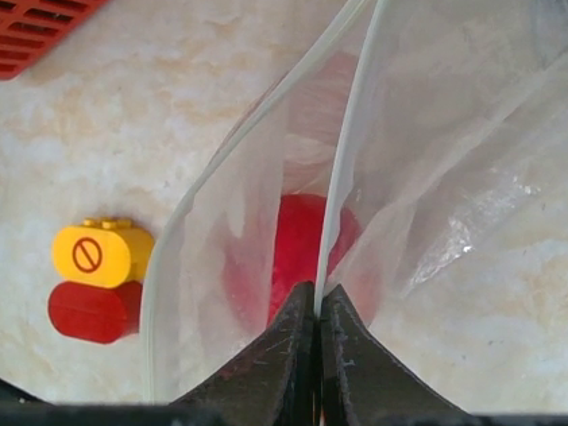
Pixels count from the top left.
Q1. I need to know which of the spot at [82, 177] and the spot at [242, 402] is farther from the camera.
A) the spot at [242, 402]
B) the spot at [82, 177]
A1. B)

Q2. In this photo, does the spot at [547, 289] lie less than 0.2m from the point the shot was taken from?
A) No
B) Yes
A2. A)

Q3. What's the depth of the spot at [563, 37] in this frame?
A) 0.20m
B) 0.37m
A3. A)

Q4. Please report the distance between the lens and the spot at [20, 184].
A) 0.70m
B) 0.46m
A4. B)

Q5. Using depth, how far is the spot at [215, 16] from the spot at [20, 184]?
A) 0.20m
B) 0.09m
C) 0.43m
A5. A)

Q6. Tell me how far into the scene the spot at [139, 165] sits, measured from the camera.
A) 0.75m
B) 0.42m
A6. B)

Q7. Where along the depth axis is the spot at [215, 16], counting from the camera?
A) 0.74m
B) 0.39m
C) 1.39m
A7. B)

